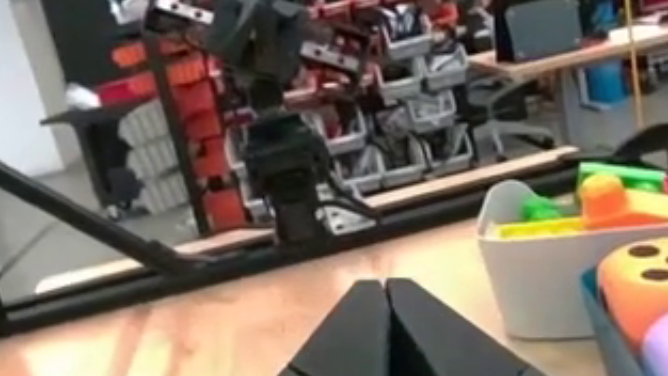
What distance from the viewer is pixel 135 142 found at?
2.87 meters

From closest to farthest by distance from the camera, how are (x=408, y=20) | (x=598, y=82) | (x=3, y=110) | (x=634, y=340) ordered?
(x=634, y=340)
(x=408, y=20)
(x=598, y=82)
(x=3, y=110)

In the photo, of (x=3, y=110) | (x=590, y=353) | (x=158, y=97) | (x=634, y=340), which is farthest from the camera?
(x=3, y=110)

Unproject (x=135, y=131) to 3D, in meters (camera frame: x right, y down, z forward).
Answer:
(-0.837, -0.237, 2.861)

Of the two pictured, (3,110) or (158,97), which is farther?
(3,110)

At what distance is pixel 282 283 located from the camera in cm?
71.5

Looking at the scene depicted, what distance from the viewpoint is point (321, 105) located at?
2442 mm

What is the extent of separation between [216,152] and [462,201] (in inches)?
85.42

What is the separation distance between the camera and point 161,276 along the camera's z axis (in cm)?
75.2

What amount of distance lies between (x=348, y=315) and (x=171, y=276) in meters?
0.69

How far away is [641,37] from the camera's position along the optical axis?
7.460 ft

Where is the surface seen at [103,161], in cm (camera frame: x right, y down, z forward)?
(-133.2, -15.3, 391.5)

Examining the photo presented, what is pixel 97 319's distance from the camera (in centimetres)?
73.6

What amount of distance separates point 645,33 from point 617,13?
44.5 cm

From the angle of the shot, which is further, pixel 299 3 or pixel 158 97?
pixel 158 97

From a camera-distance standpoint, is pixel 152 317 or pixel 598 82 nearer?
pixel 152 317

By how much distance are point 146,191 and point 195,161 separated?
269 mm

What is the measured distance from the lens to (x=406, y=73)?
2.37 meters

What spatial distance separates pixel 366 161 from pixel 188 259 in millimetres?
1715

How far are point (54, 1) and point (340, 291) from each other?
4.92 metres

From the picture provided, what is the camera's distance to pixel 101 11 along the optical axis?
194.14 inches

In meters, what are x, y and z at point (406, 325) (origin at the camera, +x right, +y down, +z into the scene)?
(0.009, 0.017, 0.086)

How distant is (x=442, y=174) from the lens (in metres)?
2.43
